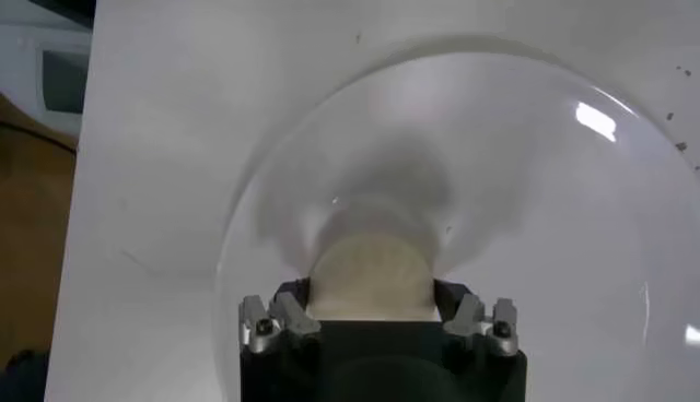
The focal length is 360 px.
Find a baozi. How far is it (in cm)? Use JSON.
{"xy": [371, 268], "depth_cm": 22.9}
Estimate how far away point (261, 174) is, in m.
0.217
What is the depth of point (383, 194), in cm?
23.7
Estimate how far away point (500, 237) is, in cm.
24.0
